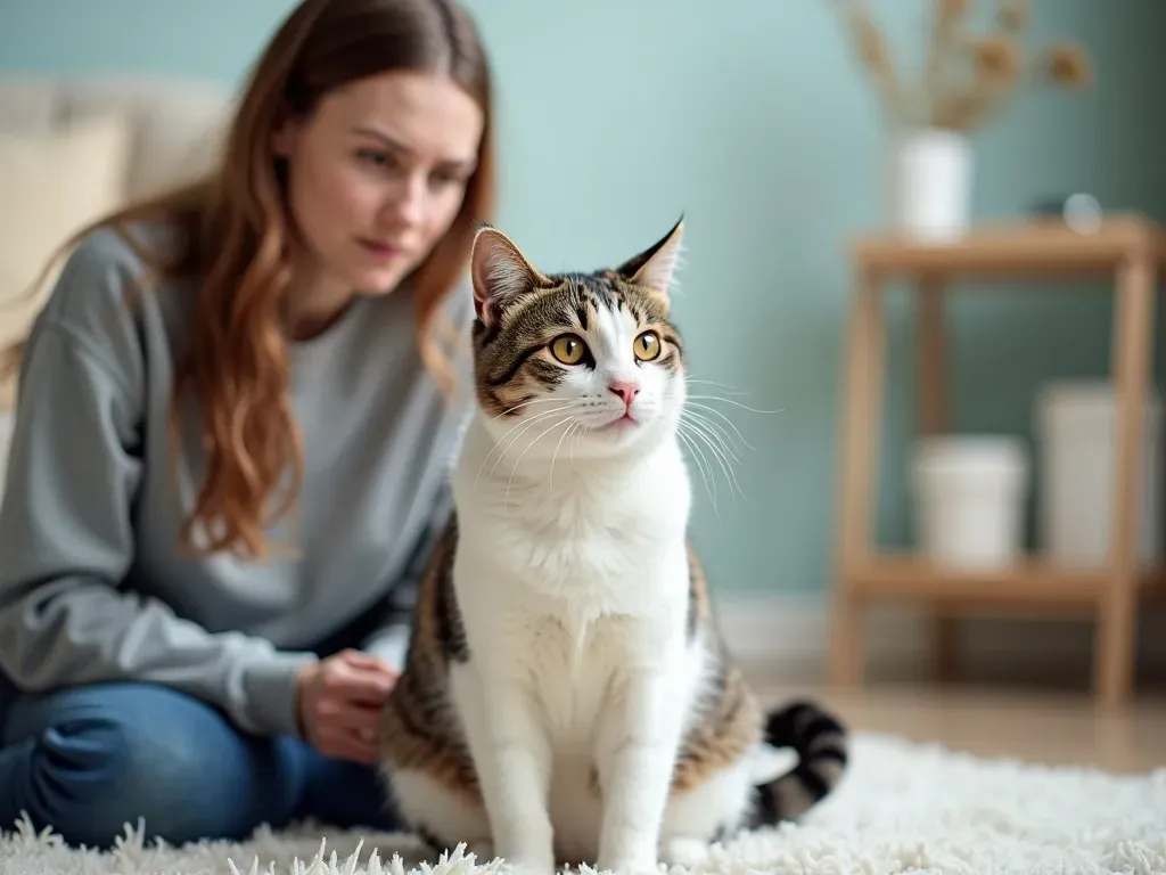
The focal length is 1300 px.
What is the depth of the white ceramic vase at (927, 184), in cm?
275.4
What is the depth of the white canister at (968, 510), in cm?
273.6
